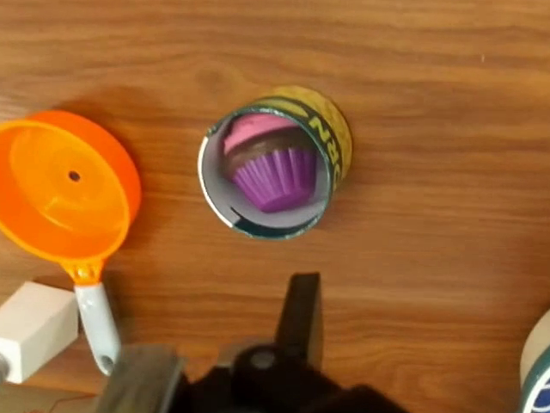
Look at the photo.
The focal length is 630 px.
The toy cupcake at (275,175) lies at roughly 30.2 cm from the camera.
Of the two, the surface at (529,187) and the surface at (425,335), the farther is the surface at (425,335).
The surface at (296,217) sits 31.2 cm from the camera.
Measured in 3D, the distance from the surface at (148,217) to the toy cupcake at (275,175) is 12.0 cm.
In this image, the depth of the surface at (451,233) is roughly 33.8 cm.
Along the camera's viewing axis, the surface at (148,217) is 39.4 cm out.
